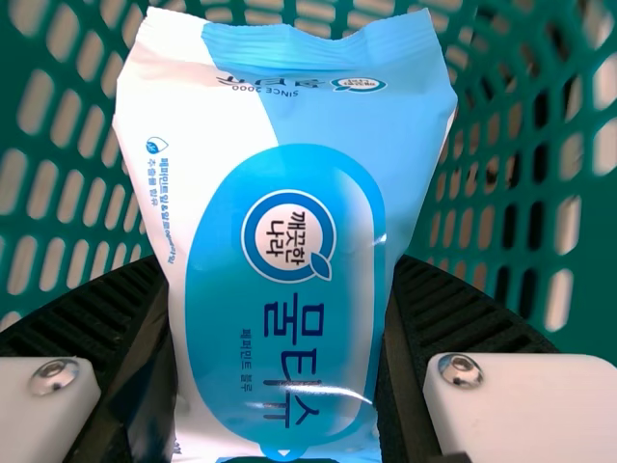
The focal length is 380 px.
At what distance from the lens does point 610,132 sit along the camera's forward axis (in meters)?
0.152

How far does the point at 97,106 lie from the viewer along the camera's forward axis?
0.186m

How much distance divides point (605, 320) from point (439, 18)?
18.4 centimetres

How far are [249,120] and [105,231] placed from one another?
0.167 meters

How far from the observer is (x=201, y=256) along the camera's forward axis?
0.091 meters

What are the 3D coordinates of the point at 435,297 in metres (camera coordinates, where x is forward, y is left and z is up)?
(0.095, -0.032, -0.018)

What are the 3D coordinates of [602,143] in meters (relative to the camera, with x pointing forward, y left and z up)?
(0.155, -0.122, 0.034)

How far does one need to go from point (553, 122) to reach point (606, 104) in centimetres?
2.7

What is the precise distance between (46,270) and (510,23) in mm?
271

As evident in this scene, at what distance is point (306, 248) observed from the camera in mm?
90

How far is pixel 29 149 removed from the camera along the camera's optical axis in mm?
153

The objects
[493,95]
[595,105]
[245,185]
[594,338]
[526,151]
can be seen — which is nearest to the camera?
[245,185]

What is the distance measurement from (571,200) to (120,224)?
0.241m

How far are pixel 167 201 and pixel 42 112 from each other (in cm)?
10.9

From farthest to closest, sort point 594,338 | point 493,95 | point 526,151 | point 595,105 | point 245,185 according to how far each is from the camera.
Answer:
point 493,95, point 526,151, point 595,105, point 594,338, point 245,185

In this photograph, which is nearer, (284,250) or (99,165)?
(284,250)

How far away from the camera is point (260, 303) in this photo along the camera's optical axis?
92mm

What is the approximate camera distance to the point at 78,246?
0.197 m

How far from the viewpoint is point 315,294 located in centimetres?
9.2

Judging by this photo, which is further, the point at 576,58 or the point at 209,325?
the point at 576,58

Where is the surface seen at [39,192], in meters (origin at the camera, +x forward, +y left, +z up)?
(0.163, 0.118, 0.014)

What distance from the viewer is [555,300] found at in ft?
0.526

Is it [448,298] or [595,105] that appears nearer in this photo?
[448,298]
